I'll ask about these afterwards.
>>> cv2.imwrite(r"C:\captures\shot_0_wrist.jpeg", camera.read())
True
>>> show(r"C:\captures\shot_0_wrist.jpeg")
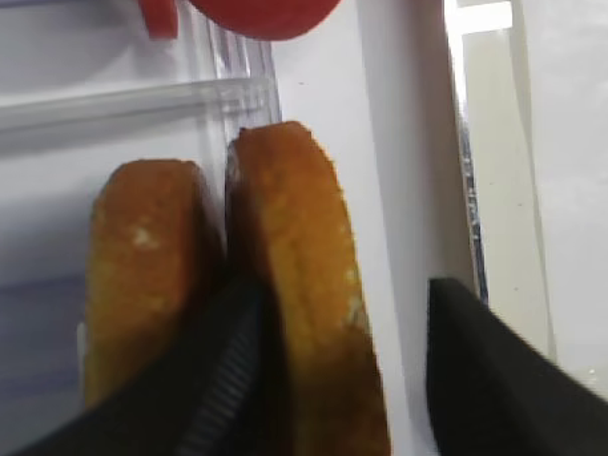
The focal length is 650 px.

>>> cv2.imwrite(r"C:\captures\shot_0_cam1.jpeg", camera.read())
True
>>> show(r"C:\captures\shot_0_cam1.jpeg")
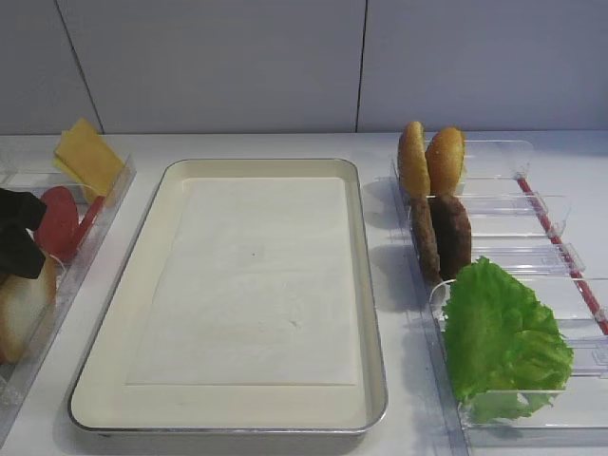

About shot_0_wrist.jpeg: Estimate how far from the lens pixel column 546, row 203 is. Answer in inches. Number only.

8.7

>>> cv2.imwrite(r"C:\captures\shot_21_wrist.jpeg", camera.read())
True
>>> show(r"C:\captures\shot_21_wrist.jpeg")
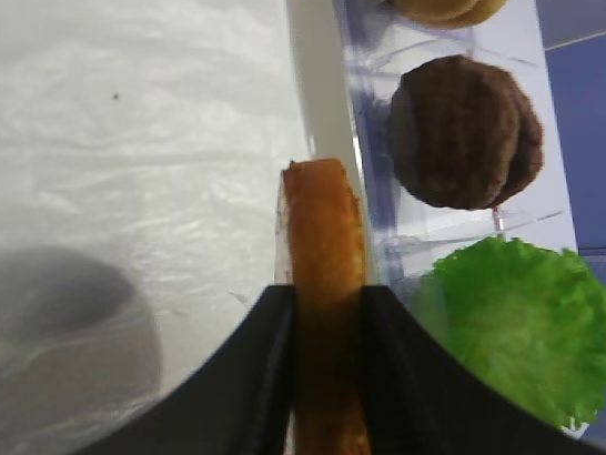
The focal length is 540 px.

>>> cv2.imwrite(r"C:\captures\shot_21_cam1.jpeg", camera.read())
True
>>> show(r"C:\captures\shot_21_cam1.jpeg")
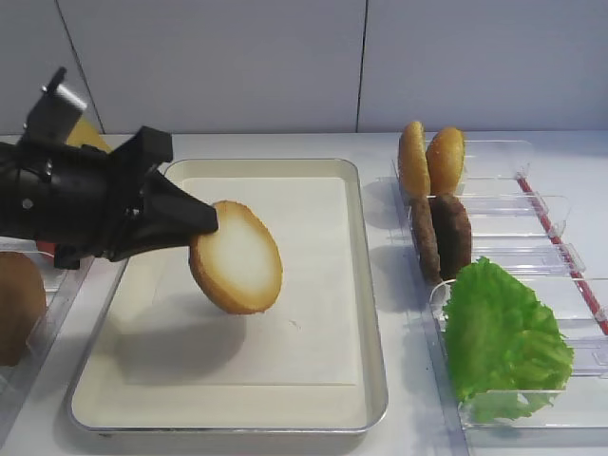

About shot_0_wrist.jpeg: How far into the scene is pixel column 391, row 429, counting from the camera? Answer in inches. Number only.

9.0

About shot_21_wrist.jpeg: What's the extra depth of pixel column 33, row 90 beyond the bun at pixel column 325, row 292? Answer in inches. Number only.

3.3

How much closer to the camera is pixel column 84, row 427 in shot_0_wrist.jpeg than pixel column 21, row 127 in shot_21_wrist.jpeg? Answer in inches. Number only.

4.6

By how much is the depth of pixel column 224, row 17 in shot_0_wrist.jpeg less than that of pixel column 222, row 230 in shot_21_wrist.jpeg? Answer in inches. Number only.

3.0

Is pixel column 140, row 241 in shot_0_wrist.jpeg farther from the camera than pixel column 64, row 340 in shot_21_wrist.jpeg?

No

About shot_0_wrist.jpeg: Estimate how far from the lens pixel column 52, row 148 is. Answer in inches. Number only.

7.9

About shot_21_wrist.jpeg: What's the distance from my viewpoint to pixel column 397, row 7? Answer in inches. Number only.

13.3

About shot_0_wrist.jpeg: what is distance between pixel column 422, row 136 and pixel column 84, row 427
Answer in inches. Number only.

6.4

